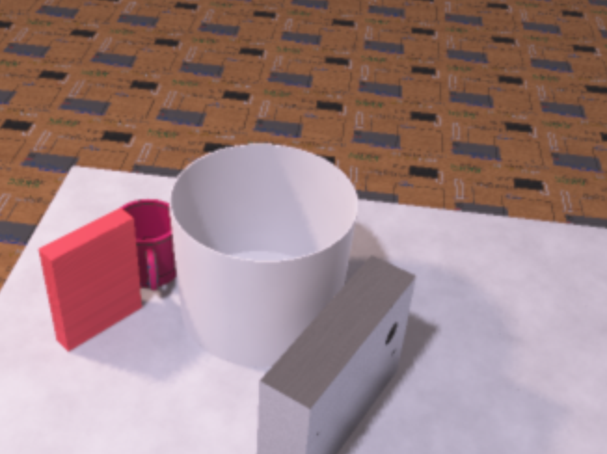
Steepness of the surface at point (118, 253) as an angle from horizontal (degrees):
90
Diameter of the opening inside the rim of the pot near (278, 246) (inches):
7
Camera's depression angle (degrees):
40
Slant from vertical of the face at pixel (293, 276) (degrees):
2
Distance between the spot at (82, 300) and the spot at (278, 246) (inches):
10
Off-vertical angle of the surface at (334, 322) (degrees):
90
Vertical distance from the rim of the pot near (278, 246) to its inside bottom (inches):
6
